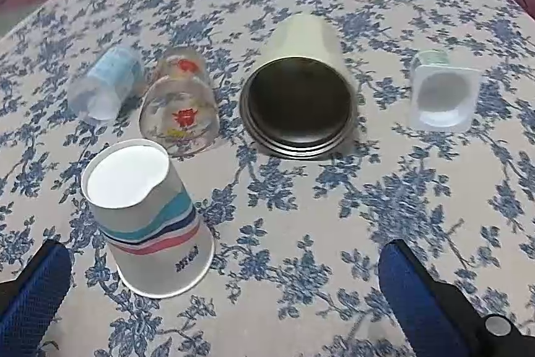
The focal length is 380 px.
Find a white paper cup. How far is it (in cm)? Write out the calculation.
Position in the image: (152, 223)
Edges: (104, 239), (191, 199)
Size in pixels = √((191 − 104)² + (239 − 199)²) = 96 px
True size ≈ 5.5 cm
Distance = focal length × true size ÷ size in pixels = 380 × 5.5 ÷ 96 = 21.8 cm
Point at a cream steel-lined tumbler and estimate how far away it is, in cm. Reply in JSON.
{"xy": [301, 92], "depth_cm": 31.1}
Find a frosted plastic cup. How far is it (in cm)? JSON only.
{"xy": [106, 87], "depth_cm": 36.4}
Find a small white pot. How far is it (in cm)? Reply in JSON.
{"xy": [441, 88], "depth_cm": 28.7}
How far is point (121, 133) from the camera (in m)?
0.37
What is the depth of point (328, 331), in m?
0.20
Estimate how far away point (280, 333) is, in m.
0.20
